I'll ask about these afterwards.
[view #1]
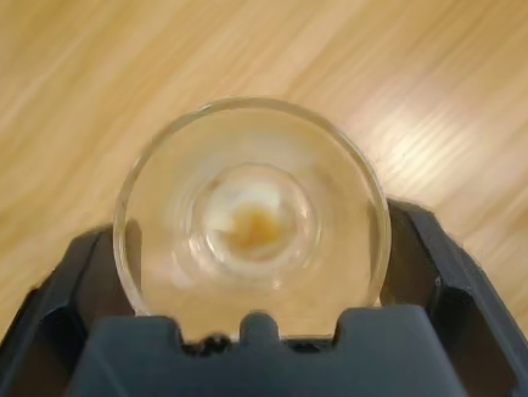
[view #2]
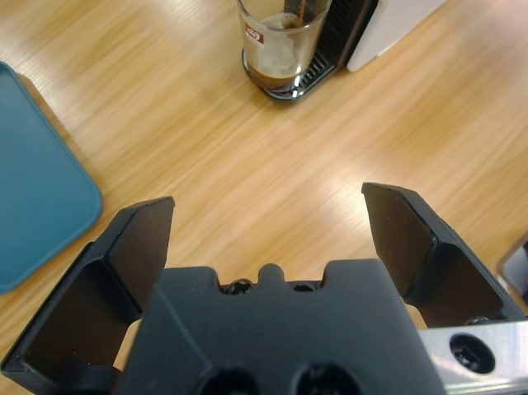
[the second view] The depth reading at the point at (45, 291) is 25.8 cm.
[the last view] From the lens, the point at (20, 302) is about 25.7 cm away.
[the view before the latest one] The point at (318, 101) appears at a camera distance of 18.8 cm.
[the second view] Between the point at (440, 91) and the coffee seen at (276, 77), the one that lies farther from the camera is the point at (440, 91).
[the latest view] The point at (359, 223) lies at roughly 27.3 cm from the camera.
